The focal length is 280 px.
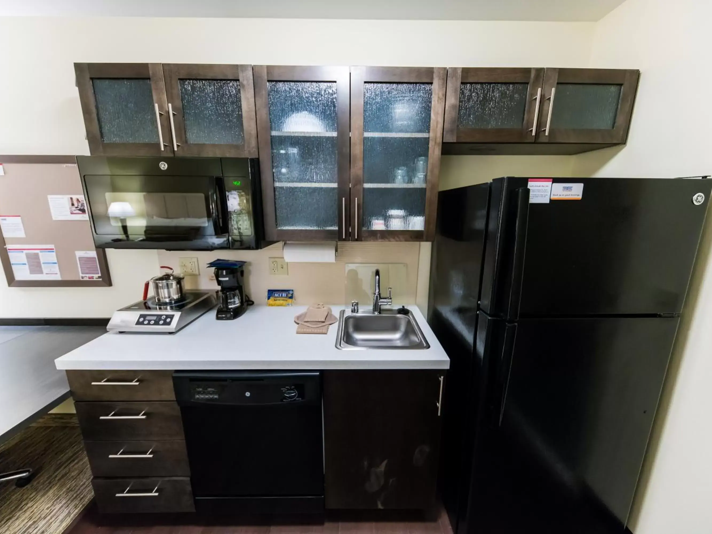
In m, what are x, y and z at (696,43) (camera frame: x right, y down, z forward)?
(1.28, -0.84, 1.05)

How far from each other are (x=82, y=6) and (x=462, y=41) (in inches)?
74.2

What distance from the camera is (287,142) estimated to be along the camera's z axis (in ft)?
4.37

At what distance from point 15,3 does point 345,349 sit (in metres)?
2.23

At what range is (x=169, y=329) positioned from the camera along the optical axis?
135cm

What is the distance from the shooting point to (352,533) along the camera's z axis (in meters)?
1.36

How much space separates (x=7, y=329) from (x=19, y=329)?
0.25ft

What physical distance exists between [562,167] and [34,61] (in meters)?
2.92

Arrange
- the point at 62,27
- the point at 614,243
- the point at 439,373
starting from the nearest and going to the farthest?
the point at 614,243 → the point at 439,373 → the point at 62,27

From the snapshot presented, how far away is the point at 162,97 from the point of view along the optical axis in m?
1.25

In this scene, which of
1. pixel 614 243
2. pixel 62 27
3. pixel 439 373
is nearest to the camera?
pixel 614 243

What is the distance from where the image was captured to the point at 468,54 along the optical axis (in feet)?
4.87

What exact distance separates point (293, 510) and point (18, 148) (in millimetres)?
2369

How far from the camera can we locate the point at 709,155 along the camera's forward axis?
3.33 ft

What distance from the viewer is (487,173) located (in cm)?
164

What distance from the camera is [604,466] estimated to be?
1195mm

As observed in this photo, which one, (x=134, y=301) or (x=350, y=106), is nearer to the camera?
(x=350, y=106)

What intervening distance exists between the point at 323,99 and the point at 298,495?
1853 mm

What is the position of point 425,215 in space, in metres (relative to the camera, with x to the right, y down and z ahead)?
(0.34, -0.24, 1.35)

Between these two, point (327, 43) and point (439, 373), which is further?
point (327, 43)

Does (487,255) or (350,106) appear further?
(350,106)

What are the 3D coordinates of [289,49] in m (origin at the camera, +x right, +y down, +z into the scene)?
(-0.35, -1.14, 1.48)

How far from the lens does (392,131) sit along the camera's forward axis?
1.31 metres
